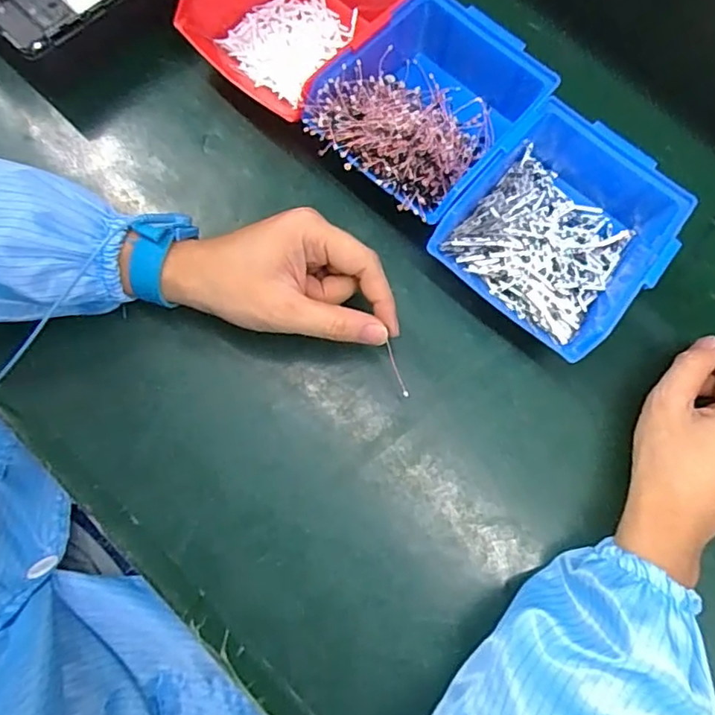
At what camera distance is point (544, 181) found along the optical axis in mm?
412

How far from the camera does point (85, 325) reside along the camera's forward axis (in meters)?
0.387

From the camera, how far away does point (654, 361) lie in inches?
15.77

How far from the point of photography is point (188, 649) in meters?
0.460

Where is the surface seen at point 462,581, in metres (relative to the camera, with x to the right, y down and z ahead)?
(0.066, 0.135, 0.369)

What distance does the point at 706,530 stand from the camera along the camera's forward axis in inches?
13.19

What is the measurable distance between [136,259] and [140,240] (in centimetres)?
1.1

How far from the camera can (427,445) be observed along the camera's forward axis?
0.382 m

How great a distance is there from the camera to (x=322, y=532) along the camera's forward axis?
0.375m

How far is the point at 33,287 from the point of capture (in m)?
0.324

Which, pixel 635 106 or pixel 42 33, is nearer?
pixel 42 33

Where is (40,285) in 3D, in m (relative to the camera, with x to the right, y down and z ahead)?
(-0.175, -0.042, 0.325)

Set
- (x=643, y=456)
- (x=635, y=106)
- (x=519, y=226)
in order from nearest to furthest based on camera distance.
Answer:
(x=643, y=456) → (x=519, y=226) → (x=635, y=106)

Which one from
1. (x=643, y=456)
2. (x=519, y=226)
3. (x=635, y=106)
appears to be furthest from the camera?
(x=635, y=106)

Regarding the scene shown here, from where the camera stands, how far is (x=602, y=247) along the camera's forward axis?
0.400 m

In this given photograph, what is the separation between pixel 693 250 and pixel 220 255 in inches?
13.77

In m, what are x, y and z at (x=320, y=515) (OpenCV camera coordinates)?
(-0.022, 0.096, 0.377)

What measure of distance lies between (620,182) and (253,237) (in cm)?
26.4

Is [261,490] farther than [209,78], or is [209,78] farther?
[209,78]

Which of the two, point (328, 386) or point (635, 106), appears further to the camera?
point (635, 106)

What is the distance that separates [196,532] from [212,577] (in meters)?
0.028

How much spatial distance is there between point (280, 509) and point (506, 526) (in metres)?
0.143

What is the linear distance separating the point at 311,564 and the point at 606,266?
281 millimetres
